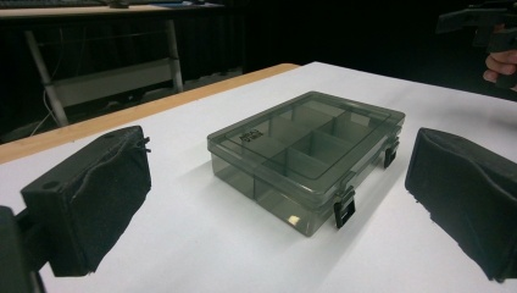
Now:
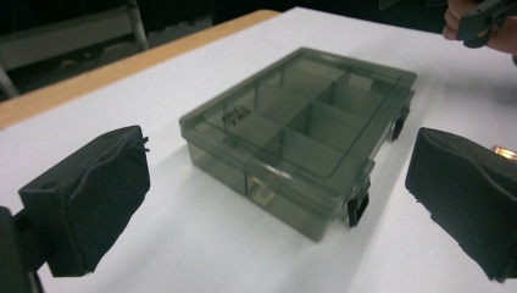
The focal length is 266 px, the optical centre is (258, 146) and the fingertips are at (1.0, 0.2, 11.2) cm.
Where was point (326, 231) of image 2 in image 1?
[316, 229]
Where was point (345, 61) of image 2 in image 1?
[346, 103]
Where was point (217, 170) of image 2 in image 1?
[234, 179]
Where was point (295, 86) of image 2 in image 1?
[303, 119]
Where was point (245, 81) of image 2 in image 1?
[262, 113]
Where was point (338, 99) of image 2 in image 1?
[338, 131]
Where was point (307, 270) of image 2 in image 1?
[297, 256]
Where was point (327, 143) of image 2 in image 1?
[320, 159]
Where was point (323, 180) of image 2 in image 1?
[311, 180]
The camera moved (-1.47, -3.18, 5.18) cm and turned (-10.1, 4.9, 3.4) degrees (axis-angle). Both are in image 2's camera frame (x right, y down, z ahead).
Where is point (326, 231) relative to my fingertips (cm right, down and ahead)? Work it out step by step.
Same point in image 1: (316, 229)
Lens distortion: small
Corrected for the turn = (316, 229) rotated by (10.1, -4.9, -3.4) degrees = (294, 176)
Shift in y = 176 − 231 = -55 px
Pixels from centre = 176 − 146 = 30 px
Depth = (focal length × move down − pixels from centre × move ahead) ÷ shift = (266 × (-3.18) − 30 × 5.18) ÷ (-55) = (-845.88 − 155.4) ÷ (-55) = -1001.28 ÷ (-55) = 18.2 cm
Right of the camera = (x − centre x) × depth ÷ focal length = (326 − 258) × 18.2 ÷ 266 = 4.7 cm
Down from the camera = (y − centre y) × depth ÷ focal length = (231 − 146) × 18.2 ÷ 266 = 5.8 cm
Offset = (right, down, depth) − fingertips = (4.7, 5.8, 18.2) − (1.0, 0.2, 11.2) = (3.7, 5.6, 7.0) cm
Would closing now pinch that exact spot? no
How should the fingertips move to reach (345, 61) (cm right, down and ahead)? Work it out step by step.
Same point in image 1: (346, 103)
Lens distortion: small
Corrected for the turn = (346, 103) rotated by (10.1, -4.9, -3.4) degrees = (321, 50)
Shift in x = 321 − 345 = -24 px
Pixels from centre = 321 − 258 = 63 px
Depth = (focal length × move right − pixels from centre × move ahead) ÷ shift = (266 × (-1.47) − 63 × 5.18) ÷ (-24) = (-391.02 − 326.34) ÷ (-24) = -717.36 ÷ (-24) = 29.9 cm
Right of the camera = (x − centre x) × depth ÷ focal length = (345 − 258) × 29.9 ÷ 266 = 9.8 cm
Down from the camera = (y − centre y) × depth ÷ focal length = (61 − 146) × 29.9 ÷ 266 = -9.6 cm
Offset = (right, down, depth) − fingertips = (9.8, -9.6, 29.9) − (1.0, 0.2, 11.2) = (8.8, -9.8, 18.7) cm
Would closing now pinch that exact spot? no
